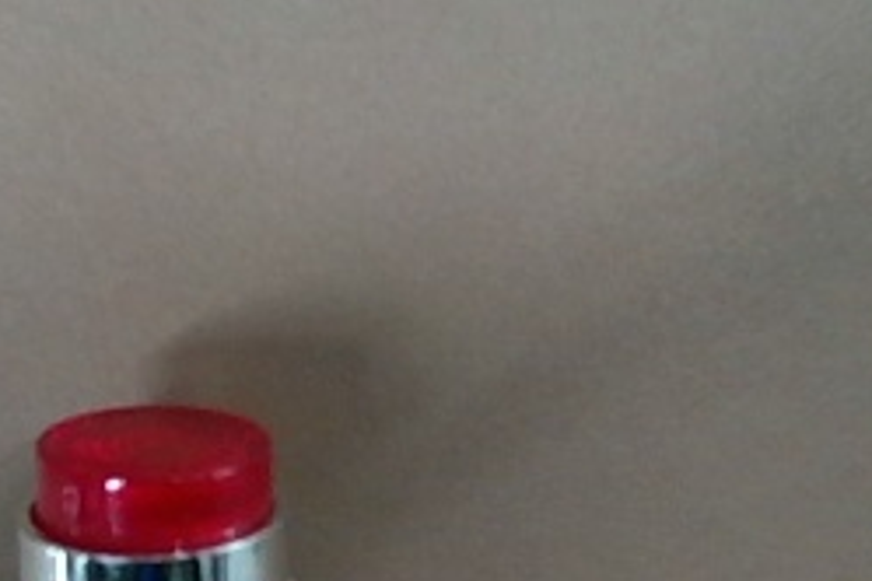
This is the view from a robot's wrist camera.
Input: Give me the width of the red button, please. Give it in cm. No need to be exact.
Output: 2 centimeters
